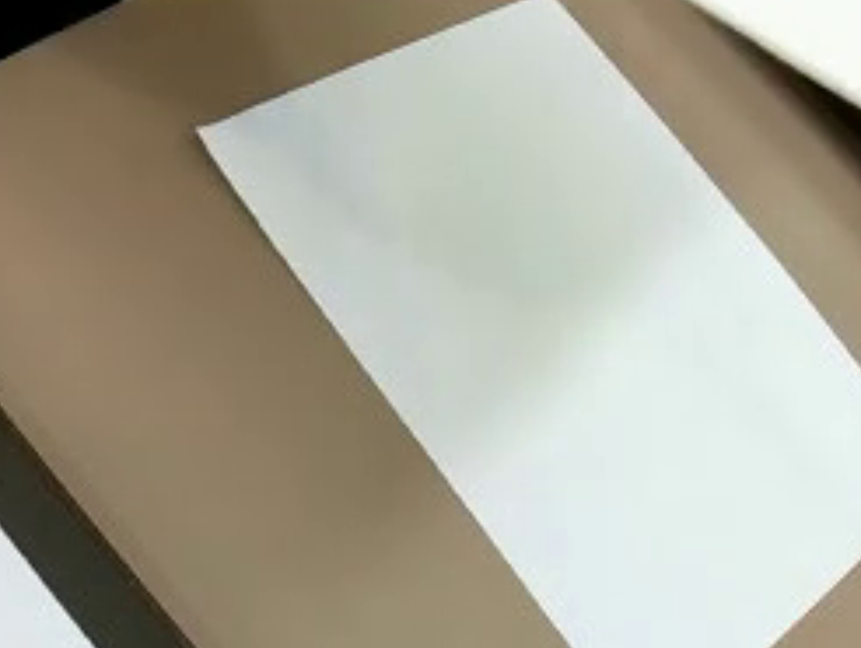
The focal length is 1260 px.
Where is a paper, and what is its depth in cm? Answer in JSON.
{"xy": [642, 408], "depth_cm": 49.9}
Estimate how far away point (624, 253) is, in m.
0.53
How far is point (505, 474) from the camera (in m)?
0.47
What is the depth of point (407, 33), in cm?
54.5
